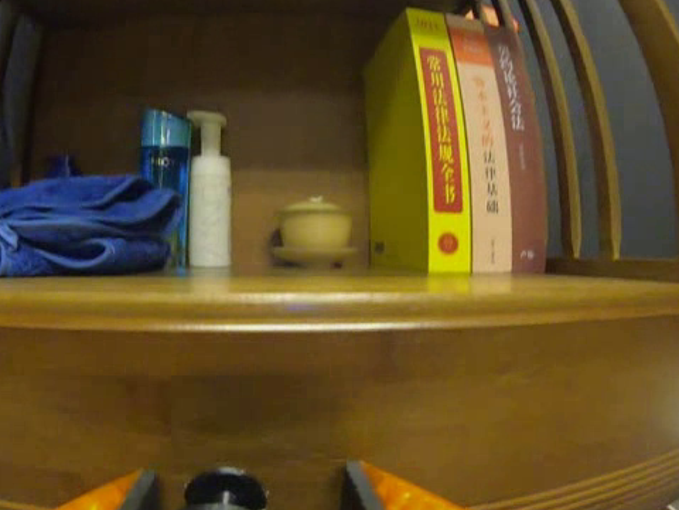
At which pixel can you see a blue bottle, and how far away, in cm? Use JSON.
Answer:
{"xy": [164, 167], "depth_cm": 44.1}

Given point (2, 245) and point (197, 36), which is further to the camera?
point (197, 36)

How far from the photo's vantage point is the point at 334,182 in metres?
0.55

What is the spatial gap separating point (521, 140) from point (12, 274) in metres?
0.42

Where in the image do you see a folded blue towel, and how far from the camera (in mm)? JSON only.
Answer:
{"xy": [41, 230], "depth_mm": 233}

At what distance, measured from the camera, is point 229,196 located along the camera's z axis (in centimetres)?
49.7

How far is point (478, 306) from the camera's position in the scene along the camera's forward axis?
17.9 cm

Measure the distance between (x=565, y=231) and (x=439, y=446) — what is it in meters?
0.28

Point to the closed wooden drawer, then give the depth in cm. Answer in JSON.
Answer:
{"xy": [239, 429], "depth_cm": 15.1}

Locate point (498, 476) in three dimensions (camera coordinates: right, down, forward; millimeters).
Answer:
(75, 108, 174)

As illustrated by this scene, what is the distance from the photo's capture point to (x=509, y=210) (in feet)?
1.29

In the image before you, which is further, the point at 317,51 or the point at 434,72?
the point at 317,51

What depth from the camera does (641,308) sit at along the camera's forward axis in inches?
7.62

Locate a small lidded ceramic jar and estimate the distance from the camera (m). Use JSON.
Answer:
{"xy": [313, 230], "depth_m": 0.459}

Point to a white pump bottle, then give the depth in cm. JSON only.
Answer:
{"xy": [211, 196], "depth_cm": 47.6}

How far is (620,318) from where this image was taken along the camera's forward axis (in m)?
0.19

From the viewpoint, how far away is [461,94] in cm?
38.7

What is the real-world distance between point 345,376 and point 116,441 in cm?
8.9

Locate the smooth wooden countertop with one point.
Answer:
(239, 295)

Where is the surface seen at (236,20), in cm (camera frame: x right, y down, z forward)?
(-11.8, -35.9, 53.1)

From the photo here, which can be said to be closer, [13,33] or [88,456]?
[88,456]

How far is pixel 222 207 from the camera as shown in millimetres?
485

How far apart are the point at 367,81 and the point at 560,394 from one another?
475 mm
